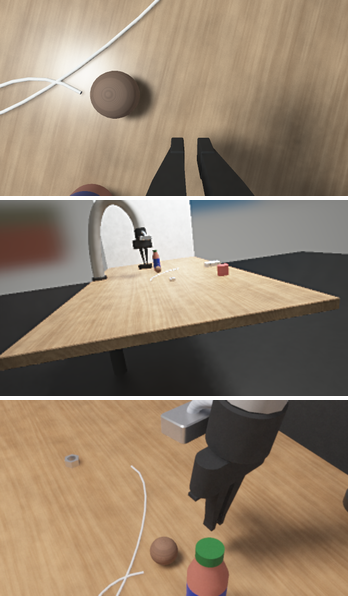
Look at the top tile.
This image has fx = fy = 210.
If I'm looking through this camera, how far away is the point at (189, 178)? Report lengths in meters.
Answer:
~0.194 meters
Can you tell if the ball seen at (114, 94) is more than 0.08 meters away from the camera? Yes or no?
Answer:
Yes
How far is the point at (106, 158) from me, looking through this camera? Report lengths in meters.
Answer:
~0.193 meters
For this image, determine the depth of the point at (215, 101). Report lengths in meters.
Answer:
~0.194 meters
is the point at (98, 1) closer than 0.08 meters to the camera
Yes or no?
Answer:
No
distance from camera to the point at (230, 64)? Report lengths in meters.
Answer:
~0.194 meters
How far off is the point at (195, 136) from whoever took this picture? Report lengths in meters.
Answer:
~0.194 meters
